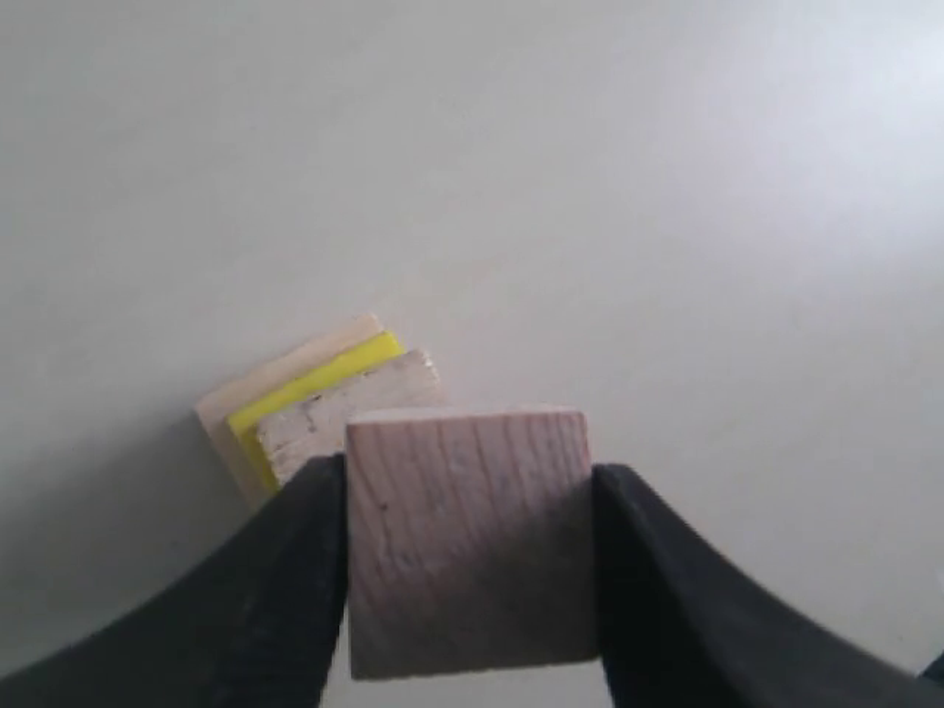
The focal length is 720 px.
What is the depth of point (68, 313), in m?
0.344
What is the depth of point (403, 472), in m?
0.109
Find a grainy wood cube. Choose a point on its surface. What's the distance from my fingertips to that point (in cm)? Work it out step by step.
Where the fingertips would meet: pixel (479, 514), depth ≈ 12.0 cm
Grainy wood cube: pixel (469, 530), depth ≈ 9.9 cm
Ahead = object depth - fingertip depth = 9.9 - 12.0 = -2.1 cm
Right of the fingertips ≈ -0.2 cm
Down from the fingertips ≈ -0.3 cm
Distance = √(ahead² + right² + down²) = √((-2.1)² + (-0.2)² + (-0.3)²) = 2.1 cm
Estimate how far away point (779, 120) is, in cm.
48.1
